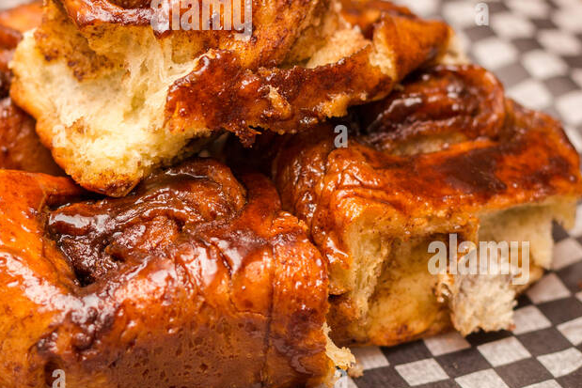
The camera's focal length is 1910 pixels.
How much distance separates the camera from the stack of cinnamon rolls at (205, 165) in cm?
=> 47.3 cm
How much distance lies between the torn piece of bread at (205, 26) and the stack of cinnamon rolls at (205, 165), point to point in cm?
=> 3.8 cm
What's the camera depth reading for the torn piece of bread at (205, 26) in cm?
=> 45.5 cm
